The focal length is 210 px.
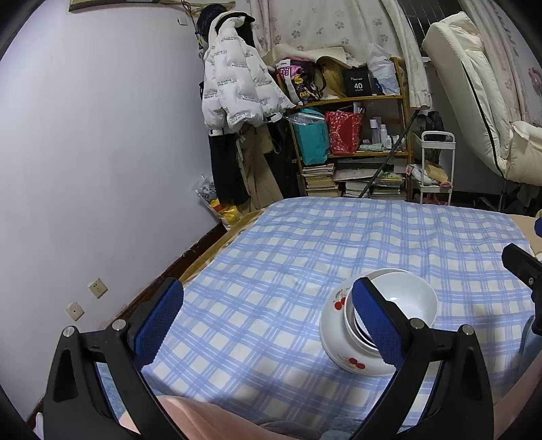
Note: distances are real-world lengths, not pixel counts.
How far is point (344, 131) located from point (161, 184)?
1.103 meters

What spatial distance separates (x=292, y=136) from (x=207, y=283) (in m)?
1.117

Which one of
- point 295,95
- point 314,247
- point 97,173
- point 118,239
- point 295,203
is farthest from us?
point 295,95

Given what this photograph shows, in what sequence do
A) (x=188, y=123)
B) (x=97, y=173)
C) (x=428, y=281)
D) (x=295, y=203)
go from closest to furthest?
(x=428, y=281) → (x=295, y=203) → (x=97, y=173) → (x=188, y=123)

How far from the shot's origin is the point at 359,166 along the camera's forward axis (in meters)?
1.165

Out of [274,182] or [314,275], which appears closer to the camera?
[314,275]

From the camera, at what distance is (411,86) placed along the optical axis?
68.7 centimetres

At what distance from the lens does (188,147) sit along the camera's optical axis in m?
1.239

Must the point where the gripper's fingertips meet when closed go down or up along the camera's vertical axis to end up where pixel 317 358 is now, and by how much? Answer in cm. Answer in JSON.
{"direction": "down", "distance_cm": 17.1}

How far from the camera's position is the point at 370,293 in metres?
0.088

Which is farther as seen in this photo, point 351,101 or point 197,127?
point 197,127

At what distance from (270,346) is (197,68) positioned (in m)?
1.682

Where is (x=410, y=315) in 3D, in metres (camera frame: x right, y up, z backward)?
(0.200, -0.134, -0.222)

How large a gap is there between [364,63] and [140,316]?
4.520ft

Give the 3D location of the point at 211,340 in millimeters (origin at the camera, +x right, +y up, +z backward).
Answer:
(-102, -215, -319)

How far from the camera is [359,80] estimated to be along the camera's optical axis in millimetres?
860

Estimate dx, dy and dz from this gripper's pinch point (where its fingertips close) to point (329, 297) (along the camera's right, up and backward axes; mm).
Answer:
(103, -93, -192)

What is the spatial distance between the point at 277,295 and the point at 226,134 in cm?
96.1

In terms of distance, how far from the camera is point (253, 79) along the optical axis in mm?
900

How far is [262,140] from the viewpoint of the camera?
1214 mm

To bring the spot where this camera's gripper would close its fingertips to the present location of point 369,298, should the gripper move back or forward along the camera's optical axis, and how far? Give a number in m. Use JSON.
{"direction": "back", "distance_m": 0.044}

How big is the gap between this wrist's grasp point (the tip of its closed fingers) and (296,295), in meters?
0.276

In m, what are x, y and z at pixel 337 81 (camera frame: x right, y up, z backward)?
(0.386, 0.776, -0.937)

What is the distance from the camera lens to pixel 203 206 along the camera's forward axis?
1.384 m

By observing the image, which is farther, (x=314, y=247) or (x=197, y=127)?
(x=197, y=127)

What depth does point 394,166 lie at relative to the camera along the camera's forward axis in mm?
1062

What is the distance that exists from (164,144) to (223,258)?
3.068 ft
